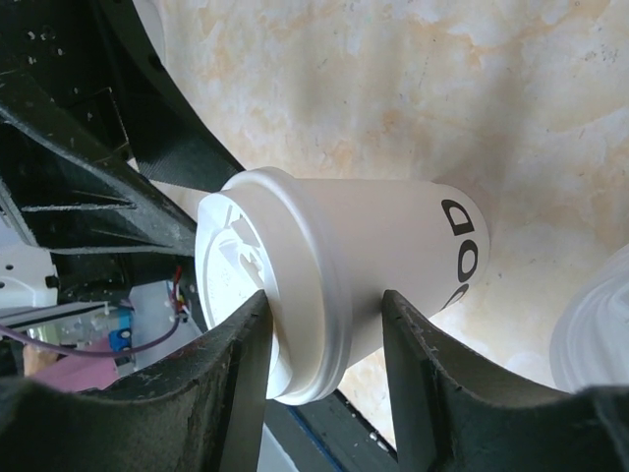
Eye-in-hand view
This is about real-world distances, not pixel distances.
The straight-line distance between the spot at pixel 334,247 and the spot at pixel 618,135 is 11.6 centimeters.
Between the spot at pixel 516,328 and the spot at pixel 289,301, the object deeper in the scene is the spot at pixel 516,328.
In camera coordinates, the spot at pixel 618,135 has a depth of 15.0 centimeters.
Measured in 3D, the distance from the spot at pixel 615,147 to the spot at pixel 289,301 is 13.4 centimeters.
